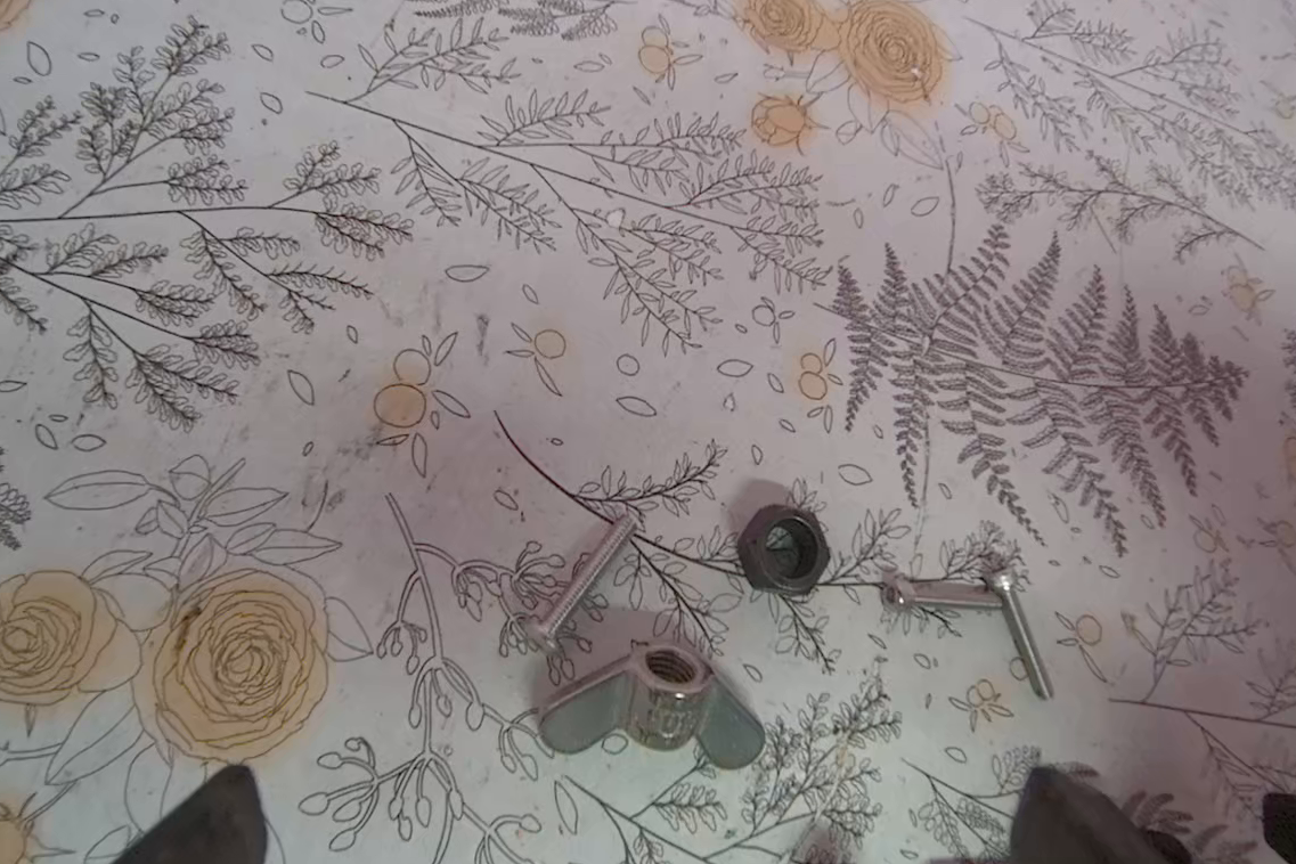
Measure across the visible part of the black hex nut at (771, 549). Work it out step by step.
Actual span ≈ 2.5 cm
Opposite edges: (736, 549), (829, 549)
Apparent span = 829 - 736 = 93 px
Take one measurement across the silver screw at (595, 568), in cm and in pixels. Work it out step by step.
Actual span ≈ 3.9 cm
Opposite edges: (530, 643), (638, 521)
Apparent span = √((638 - 530)² + (643 - 521)²) = 163 px
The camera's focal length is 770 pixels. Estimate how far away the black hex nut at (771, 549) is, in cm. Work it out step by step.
Depth = focal length · actual span / apparent span = 770 · 2.5 / 93 = 20.7 cm
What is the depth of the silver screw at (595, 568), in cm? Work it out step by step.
Depth = focal length · actual span / apparent span = 770 · 3.9 / 163 = 18.4 cm
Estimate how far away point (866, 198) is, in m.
0.251
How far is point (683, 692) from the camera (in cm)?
17.4
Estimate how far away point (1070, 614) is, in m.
0.226
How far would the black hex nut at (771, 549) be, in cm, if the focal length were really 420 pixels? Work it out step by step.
Depth = focal length · actual span / apparent span = 420 · 2.5 / 93 = 11.3 cm
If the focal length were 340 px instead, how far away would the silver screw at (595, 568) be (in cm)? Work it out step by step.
Depth = focal length · actual span / apparent span = 340 · 3.9 / 163 = 8.1 cm
